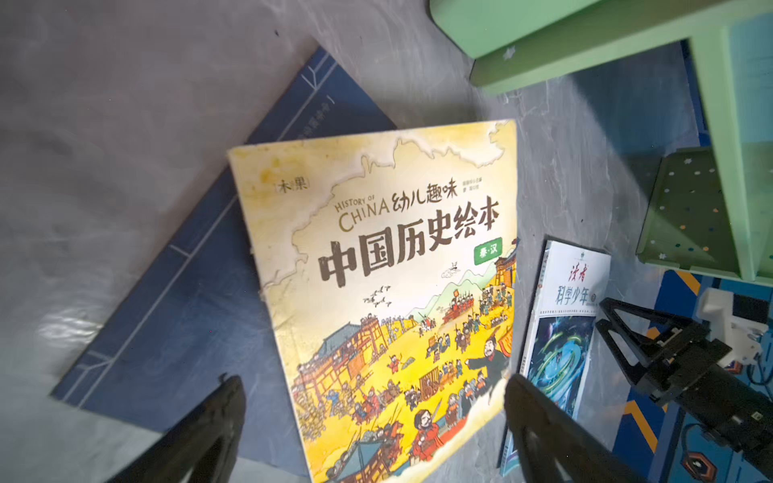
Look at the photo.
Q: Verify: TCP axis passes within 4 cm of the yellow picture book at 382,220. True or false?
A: True
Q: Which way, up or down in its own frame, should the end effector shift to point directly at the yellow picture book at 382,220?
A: It's up in the gripper's frame.
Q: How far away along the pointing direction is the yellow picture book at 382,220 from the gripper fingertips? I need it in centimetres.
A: It's 7.5 cm.
